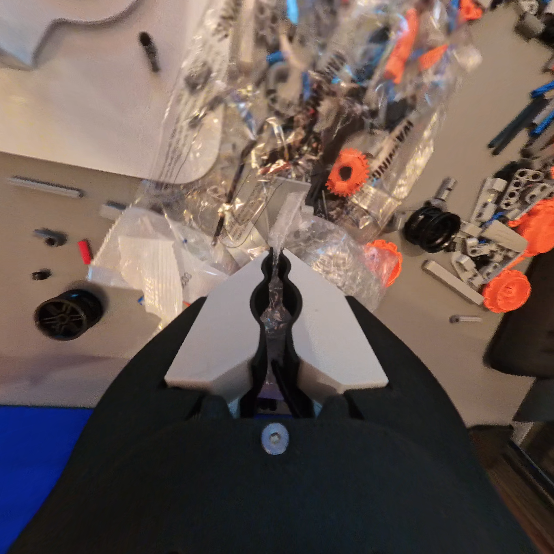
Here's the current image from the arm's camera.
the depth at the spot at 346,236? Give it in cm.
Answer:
The camera is 14.0 centimetres from the spot at 346,236.
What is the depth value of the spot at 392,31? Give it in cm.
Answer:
Approximately 14.3 centimetres.
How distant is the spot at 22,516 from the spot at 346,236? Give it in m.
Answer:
Approximately 0.226 metres.
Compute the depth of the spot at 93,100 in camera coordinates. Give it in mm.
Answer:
137 millimetres, roughly.
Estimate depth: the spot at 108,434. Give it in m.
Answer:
Around 0.054 metres.
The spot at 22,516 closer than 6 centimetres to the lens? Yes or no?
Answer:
no
